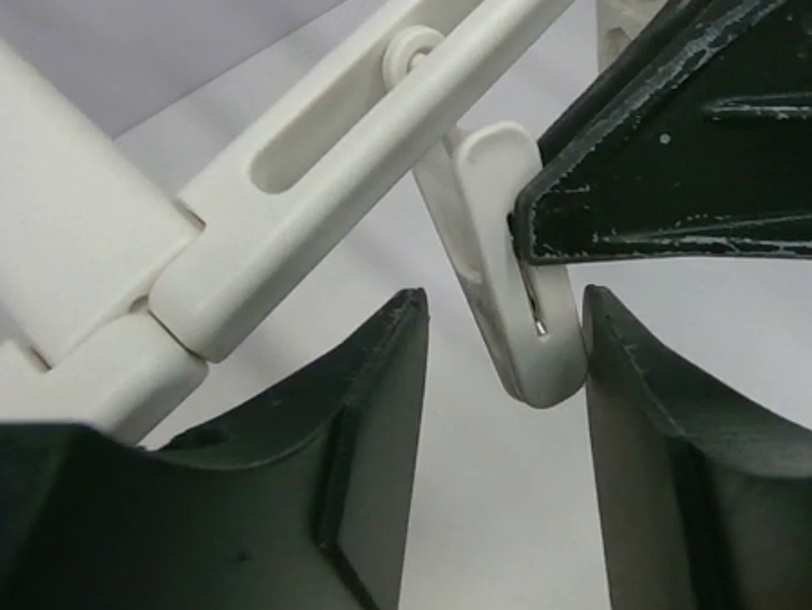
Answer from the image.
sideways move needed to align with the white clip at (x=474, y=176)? Close to 4 mm left.
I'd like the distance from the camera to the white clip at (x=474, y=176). 111 mm from the camera.
